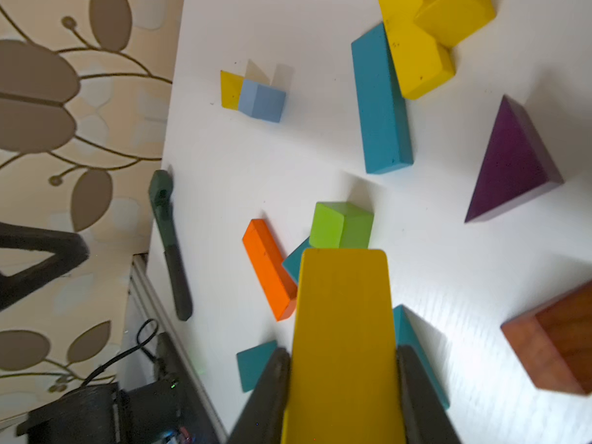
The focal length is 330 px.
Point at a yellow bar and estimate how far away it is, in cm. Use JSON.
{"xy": [343, 420], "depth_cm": 7.6}
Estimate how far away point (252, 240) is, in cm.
32.2
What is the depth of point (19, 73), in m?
0.485
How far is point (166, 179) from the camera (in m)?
0.512
